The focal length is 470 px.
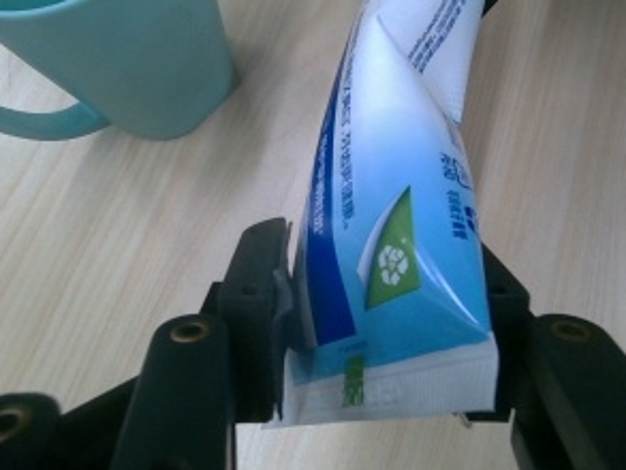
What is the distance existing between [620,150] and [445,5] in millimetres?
153

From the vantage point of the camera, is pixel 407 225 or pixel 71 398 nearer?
pixel 407 225

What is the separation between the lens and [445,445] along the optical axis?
0.189 m

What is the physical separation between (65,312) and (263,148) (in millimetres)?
122

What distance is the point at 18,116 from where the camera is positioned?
7.43 inches

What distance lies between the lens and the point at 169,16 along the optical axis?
0.538 feet

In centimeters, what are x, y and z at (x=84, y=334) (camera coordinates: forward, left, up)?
(21.4, 10.6, -4.6)

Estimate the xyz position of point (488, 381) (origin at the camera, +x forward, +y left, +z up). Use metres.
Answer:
(0.068, -0.026, -0.021)

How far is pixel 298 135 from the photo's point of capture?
9.03 inches

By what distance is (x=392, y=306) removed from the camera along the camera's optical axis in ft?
0.242

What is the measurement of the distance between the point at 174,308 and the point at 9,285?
85mm

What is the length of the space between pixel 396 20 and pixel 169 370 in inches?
3.11

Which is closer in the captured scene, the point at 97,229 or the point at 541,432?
the point at 541,432

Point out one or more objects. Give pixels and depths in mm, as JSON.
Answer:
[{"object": "mug", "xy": [82, 56], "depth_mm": 157}]

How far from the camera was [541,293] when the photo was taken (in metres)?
0.199

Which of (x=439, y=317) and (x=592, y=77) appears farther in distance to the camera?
(x=592, y=77)

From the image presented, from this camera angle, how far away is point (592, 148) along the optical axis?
0.212m

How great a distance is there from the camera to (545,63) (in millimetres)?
226
